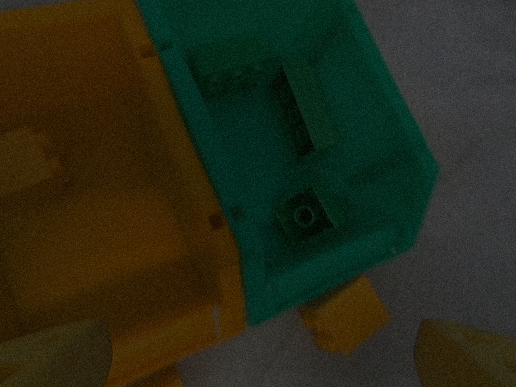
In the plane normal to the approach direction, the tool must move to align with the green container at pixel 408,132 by 81 mm to the right and 16 mm up.
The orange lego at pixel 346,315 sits 142 mm from the gripper's fingertips.
